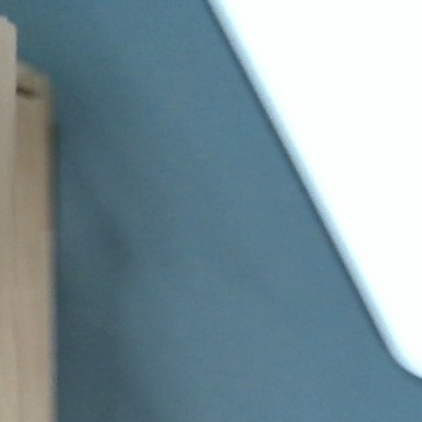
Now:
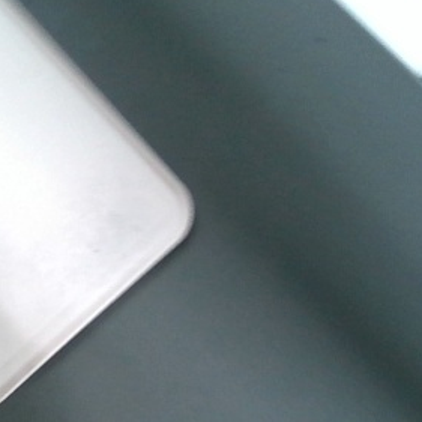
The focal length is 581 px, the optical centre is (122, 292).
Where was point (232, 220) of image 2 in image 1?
out of view
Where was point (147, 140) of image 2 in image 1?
out of view
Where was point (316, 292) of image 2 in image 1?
out of view
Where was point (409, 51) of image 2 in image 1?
out of view
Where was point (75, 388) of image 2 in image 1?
out of view
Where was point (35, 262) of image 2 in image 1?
out of view
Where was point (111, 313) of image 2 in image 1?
out of view
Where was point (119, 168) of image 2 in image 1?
out of view
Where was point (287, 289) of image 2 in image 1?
out of view
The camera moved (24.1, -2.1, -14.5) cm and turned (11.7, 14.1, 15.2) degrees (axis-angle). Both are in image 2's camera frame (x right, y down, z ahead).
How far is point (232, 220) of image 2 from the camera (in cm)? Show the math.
Match in image 1: out of view, so can't triangulate
Depth ~ 49.8 cm
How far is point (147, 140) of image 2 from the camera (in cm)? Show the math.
Match in image 1: out of view, so can't triangulate
Depth ~ 50.3 cm
